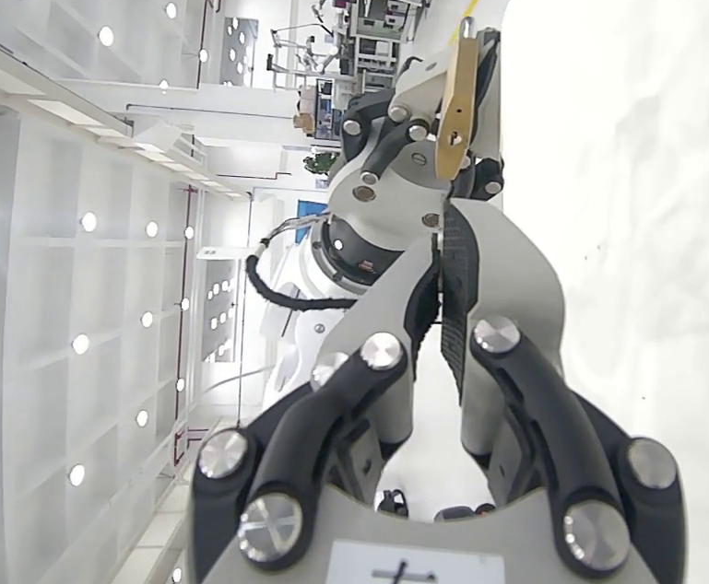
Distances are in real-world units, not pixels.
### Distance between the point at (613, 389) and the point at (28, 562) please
5.23 meters.

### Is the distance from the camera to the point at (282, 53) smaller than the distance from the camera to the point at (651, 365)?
No.

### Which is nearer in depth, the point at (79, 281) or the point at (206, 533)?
The point at (206, 533).

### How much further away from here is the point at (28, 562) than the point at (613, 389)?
3.71 meters.

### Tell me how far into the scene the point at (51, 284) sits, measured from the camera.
4.28 meters.

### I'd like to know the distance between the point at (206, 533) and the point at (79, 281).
5.35 meters.

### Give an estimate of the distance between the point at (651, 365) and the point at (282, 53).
6.95 meters.

